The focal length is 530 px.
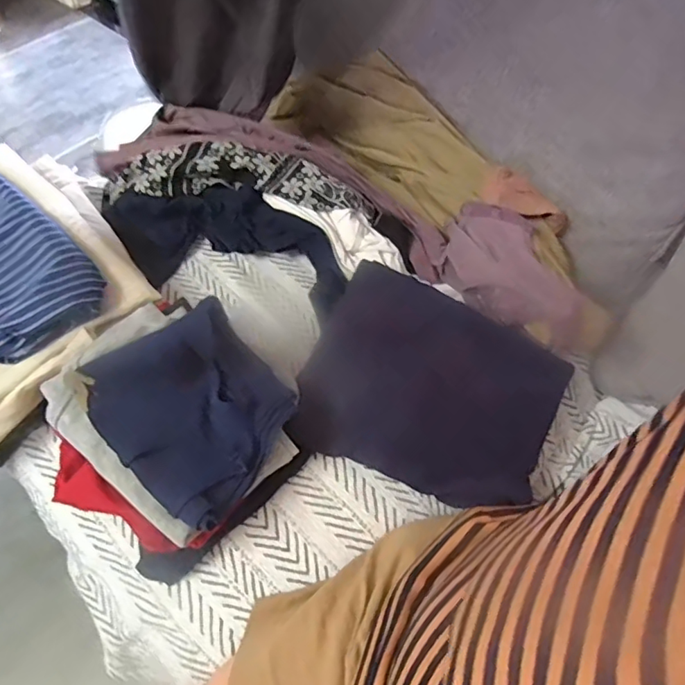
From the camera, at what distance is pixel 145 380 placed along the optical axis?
0.473 m

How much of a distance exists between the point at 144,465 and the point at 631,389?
54.3 cm

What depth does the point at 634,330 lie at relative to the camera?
2.041 feet

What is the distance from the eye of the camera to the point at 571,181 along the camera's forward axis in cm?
59.0

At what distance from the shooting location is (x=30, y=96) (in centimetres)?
148.7

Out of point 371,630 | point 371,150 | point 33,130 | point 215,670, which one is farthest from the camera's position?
point 33,130

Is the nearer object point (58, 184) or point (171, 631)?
point (171, 631)

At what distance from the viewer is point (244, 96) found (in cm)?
62.0

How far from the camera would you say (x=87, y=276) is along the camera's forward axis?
53.1 centimetres

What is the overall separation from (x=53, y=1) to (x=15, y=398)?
1.888 m

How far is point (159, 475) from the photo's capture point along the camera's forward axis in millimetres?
449

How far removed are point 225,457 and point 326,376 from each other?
0.462 ft

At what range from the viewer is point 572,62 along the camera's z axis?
1.744ft

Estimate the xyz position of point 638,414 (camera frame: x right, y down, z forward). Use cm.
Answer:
(33.4, 8.2, 59.8)

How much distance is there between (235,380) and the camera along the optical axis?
0.472m

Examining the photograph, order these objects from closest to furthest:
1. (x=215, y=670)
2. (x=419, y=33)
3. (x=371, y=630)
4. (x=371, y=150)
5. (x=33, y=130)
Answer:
(x=371, y=630)
(x=215, y=670)
(x=419, y=33)
(x=371, y=150)
(x=33, y=130)

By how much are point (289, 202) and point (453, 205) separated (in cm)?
19.4

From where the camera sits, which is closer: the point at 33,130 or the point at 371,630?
the point at 371,630

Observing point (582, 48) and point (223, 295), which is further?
point (223, 295)

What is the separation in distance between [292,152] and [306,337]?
0.756 feet

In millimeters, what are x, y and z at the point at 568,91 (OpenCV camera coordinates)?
(234, -260, 549)

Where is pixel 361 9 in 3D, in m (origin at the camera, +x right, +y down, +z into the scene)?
(0.022, -0.386, 0.613)

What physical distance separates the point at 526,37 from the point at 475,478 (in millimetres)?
446
